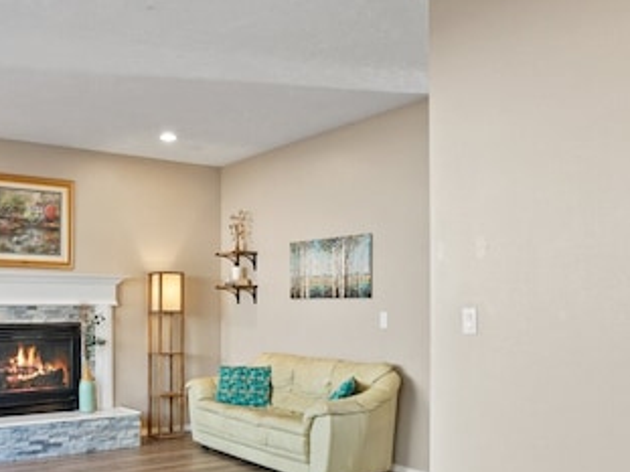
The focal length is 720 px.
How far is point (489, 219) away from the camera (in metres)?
3.33

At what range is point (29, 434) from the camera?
5568 mm

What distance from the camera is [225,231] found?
24.5 ft

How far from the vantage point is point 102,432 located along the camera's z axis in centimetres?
596

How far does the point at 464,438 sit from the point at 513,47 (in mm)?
1755

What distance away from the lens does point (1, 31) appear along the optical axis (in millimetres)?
3846

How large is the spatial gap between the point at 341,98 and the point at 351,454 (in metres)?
2.53

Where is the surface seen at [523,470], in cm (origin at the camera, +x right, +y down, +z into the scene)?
(89, 101, 308)

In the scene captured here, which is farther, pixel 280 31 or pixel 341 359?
pixel 341 359

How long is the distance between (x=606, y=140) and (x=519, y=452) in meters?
1.32

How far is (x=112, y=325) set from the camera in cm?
657

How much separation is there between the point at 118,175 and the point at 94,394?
6.94ft

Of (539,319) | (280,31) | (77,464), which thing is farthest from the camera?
(77,464)

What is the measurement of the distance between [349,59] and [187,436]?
4033mm

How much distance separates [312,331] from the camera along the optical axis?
6258 millimetres

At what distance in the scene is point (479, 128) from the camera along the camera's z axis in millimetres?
3416

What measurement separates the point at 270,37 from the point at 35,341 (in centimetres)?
364

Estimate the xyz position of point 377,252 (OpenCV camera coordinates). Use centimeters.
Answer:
(48, 14, 572)

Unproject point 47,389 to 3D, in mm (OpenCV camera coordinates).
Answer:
(-2430, 1391, 6176)

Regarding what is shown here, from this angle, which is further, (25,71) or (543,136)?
(25,71)

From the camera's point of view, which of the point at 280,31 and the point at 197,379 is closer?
the point at 280,31

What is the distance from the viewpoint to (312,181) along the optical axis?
6387mm

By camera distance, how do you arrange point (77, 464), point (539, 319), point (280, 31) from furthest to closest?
point (77, 464), point (280, 31), point (539, 319)
